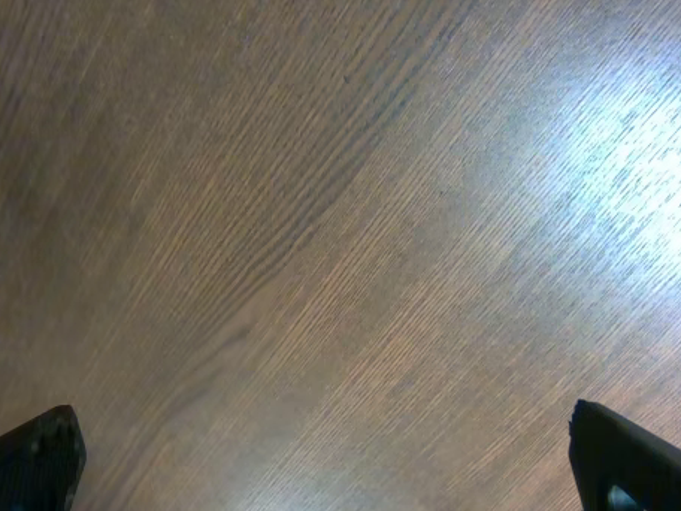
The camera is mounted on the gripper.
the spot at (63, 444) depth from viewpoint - 87 millimetres
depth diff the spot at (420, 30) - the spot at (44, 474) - 167 millimetres
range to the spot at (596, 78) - 258 millimetres
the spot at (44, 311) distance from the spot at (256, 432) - 155 millimetres
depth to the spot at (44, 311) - 287 millimetres
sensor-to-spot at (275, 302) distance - 291 millimetres
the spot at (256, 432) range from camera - 321 millimetres
